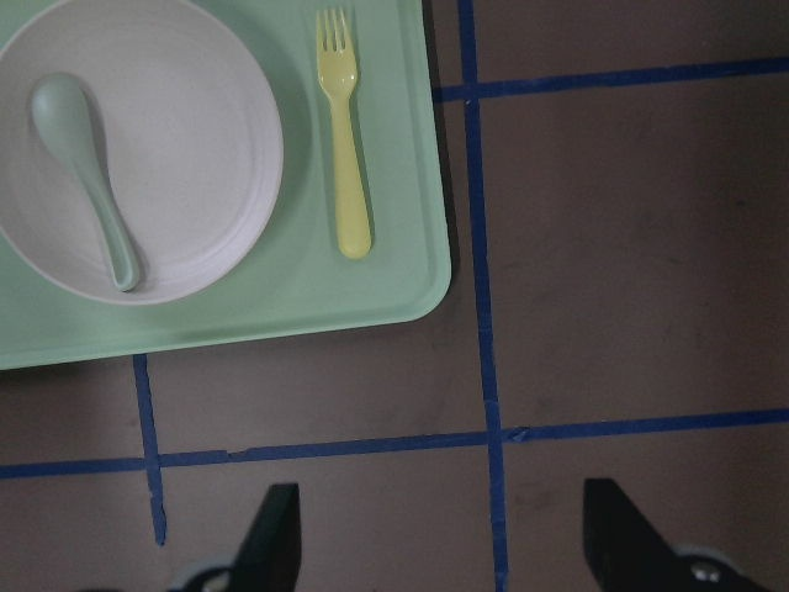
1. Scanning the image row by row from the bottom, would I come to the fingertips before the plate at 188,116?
Yes
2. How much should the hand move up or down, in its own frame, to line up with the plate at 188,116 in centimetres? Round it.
Up: 15 cm
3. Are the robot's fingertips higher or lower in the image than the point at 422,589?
Higher
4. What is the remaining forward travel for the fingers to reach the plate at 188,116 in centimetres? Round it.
24 cm
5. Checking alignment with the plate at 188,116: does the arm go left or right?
Left
